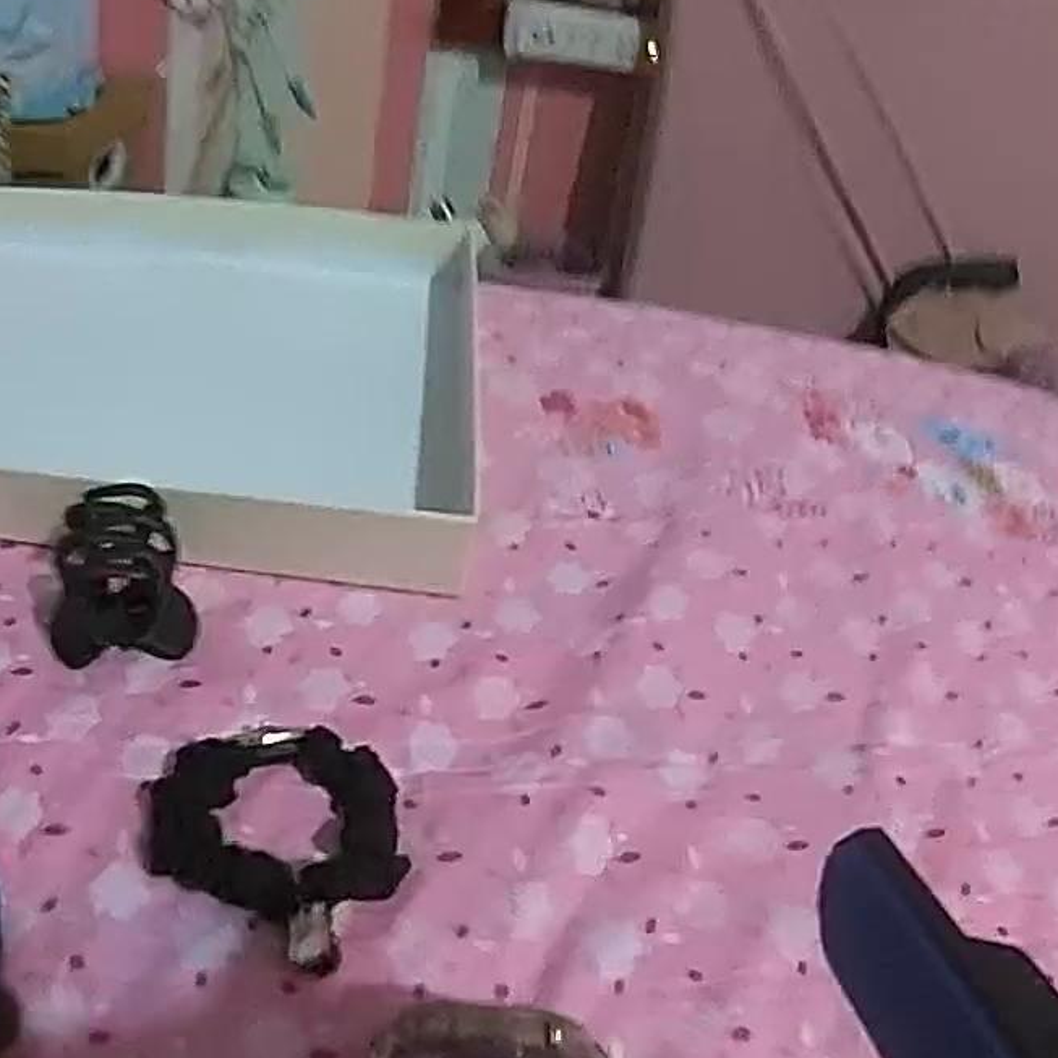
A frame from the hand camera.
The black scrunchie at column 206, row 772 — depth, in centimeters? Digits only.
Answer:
25.7
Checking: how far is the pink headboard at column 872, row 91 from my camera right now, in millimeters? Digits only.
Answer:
913
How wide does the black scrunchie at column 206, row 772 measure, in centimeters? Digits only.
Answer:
6.4
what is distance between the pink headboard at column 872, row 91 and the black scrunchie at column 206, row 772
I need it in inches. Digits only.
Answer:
40.2
